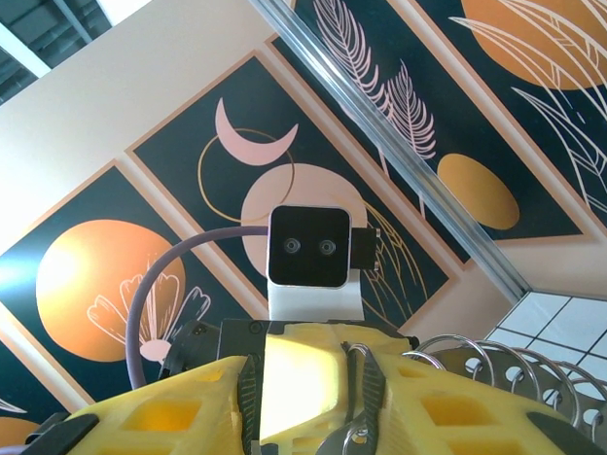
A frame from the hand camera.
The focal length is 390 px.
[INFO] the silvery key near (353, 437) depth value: 11 cm
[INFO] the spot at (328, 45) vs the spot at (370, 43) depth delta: 10 cm
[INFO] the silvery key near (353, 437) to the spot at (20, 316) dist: 77 cm
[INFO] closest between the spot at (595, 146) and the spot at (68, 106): the spot at (595, 146)
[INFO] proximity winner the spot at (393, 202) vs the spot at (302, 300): the spot at (302, 300)
